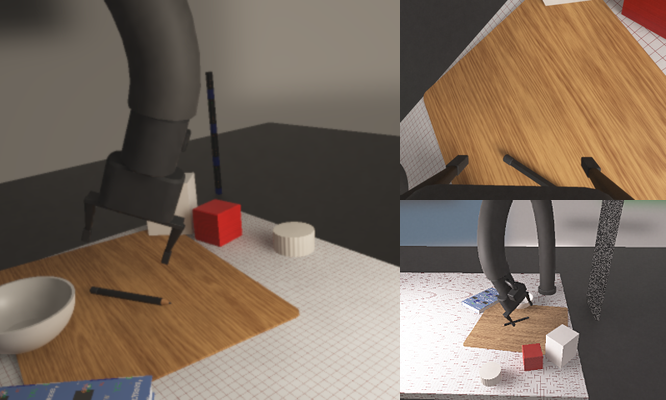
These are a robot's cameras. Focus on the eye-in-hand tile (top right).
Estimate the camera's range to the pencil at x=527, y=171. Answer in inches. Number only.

6.7

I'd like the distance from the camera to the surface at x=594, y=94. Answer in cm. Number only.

15.6

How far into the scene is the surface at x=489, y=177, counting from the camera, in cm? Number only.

19.9

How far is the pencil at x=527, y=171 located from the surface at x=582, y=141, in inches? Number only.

2.6

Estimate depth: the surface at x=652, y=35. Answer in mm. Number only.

143

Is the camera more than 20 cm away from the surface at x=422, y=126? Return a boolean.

True

